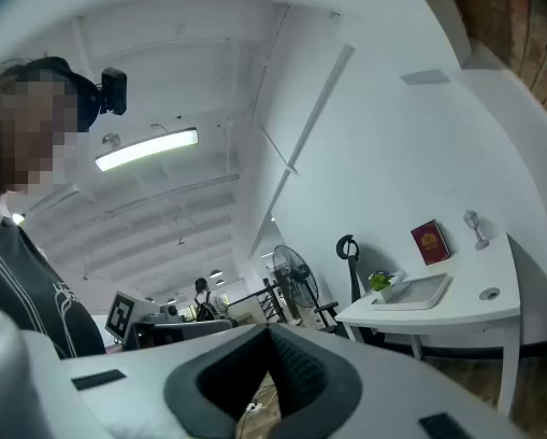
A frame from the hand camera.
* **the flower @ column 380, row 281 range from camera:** 1.9 ft.
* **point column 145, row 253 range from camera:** 12.5 ft.
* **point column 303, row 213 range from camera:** 6.0 ft.
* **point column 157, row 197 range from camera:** 8.8 ft.
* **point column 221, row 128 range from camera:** 7.8 ft.
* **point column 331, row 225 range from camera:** 4.8 ft.
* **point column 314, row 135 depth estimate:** 4.5 ft.
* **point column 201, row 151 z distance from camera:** 8.7 ft.
